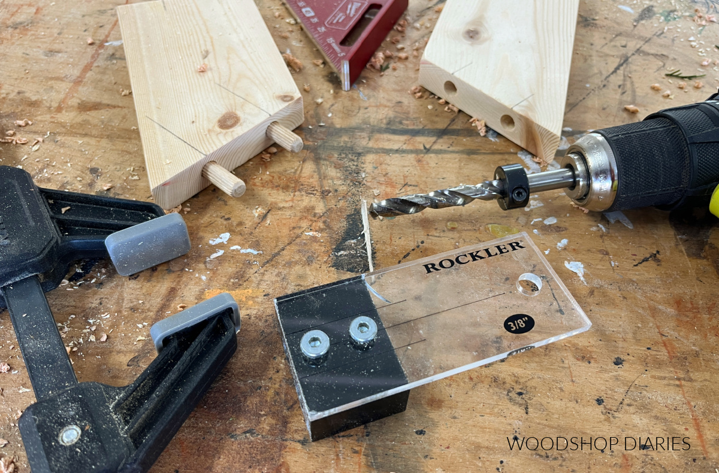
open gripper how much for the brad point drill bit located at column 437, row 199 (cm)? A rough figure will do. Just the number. 1
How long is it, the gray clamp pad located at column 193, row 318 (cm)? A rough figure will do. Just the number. 4
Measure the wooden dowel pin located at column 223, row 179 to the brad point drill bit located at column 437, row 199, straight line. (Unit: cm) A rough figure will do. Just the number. 12
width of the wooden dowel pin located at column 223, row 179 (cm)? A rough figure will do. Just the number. 1
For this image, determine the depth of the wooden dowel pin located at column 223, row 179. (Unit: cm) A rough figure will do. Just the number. 37
